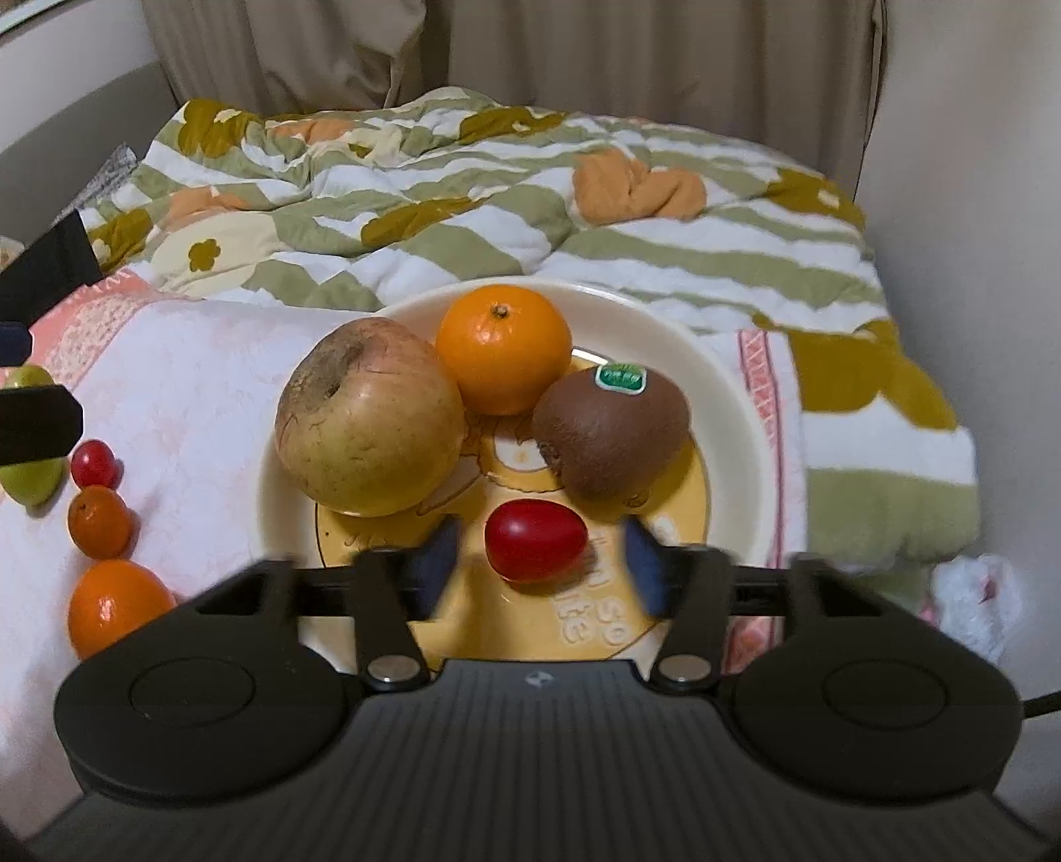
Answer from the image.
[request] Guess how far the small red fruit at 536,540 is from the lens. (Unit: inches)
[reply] 5.1 inches
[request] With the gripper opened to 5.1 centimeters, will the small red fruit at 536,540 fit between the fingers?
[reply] yes
